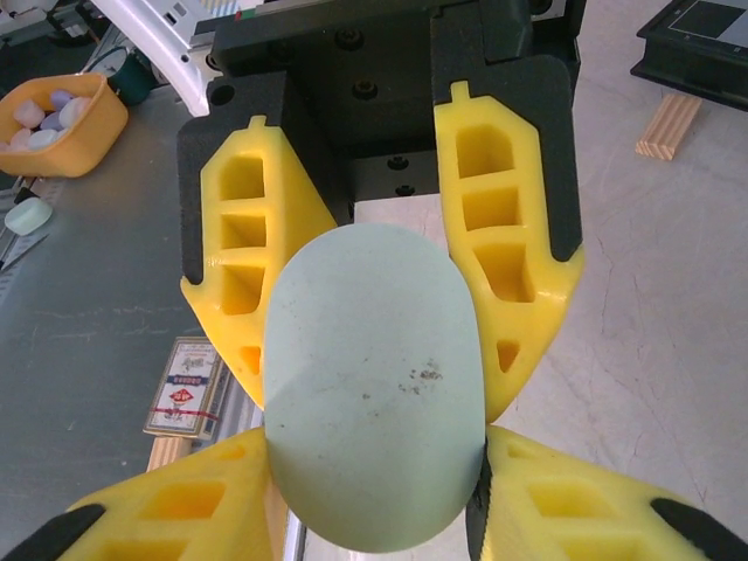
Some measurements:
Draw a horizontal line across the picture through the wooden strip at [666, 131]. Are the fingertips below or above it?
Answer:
Below.
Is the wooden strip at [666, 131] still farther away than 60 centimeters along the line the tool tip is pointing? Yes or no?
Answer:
No.
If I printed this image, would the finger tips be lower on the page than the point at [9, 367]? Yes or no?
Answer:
Yes.
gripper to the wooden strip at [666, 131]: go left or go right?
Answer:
Right.
